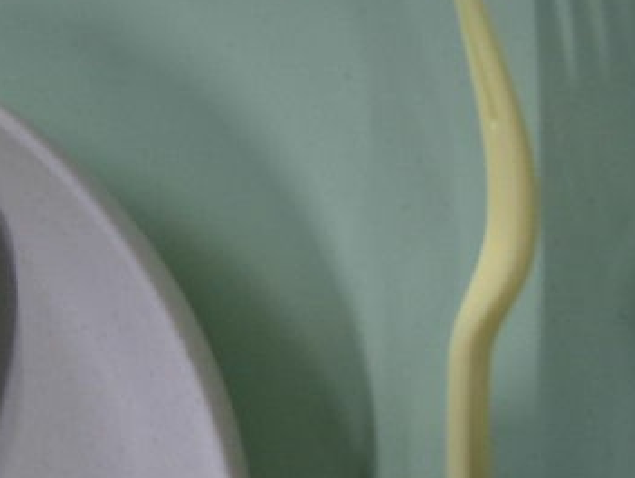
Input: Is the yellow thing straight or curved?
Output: It is curved, with a bend along its length.
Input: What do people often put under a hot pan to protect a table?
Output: A trivet
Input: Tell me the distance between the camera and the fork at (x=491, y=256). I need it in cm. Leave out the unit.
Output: 14.3
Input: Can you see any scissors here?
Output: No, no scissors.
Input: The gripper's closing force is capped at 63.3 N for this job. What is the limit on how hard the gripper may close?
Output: The closing force is capped at 63.3 N.
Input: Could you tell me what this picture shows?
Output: A curved pale yellow utensil and part of a round greyish dish are seen against a green surface, with soft shadows.
